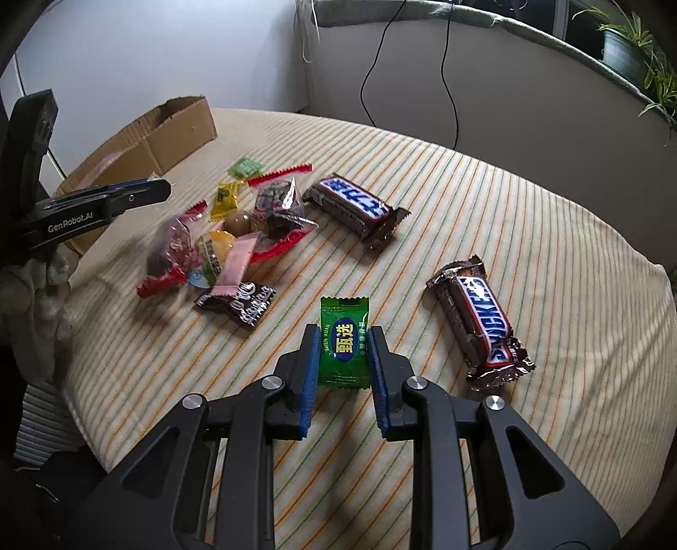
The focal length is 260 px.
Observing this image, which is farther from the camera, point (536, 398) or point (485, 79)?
point (485, 79)

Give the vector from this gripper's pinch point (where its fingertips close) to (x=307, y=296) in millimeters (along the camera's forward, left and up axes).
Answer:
(28, 21, 19)

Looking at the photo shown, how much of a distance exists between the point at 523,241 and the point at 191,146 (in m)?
0.382

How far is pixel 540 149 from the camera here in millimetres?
378

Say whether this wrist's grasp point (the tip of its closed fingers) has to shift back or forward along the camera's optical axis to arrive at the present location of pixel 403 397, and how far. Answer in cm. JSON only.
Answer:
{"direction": "back", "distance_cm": 5.5}

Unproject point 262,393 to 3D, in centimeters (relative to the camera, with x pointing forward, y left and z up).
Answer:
(7.1, 2.3, -3.8)

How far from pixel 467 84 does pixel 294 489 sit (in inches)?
24.41

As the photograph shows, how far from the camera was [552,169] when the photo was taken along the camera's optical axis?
0.388m

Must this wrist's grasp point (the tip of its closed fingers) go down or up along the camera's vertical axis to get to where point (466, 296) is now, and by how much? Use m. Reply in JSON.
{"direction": "up", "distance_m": 0.021}

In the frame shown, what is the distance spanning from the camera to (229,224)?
0.180 m

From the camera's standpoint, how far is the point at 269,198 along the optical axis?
0.167 m

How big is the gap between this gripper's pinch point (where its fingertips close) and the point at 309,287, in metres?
0.045

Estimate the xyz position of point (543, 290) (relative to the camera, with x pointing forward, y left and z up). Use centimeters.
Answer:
(14.3, -14.5, -1.6)

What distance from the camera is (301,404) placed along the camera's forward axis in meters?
0.070

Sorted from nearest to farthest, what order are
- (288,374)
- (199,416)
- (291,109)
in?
(199,416) < (288,374) < (291,109)

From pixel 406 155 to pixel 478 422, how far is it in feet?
0.779

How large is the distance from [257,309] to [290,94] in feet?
2.109

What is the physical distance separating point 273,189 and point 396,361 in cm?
13.8

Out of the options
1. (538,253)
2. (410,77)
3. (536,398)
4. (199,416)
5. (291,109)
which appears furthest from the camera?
(291,109)

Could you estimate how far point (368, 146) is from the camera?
0.250 meters

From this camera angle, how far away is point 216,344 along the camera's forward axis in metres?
0.139

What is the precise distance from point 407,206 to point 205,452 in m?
0.197

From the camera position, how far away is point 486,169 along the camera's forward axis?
222 millimetres

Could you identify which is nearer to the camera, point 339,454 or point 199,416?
point 199,416

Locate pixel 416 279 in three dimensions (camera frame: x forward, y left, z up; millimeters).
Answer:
(159, -48, -8)

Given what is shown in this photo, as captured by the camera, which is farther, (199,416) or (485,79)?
(485,79)

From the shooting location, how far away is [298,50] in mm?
494
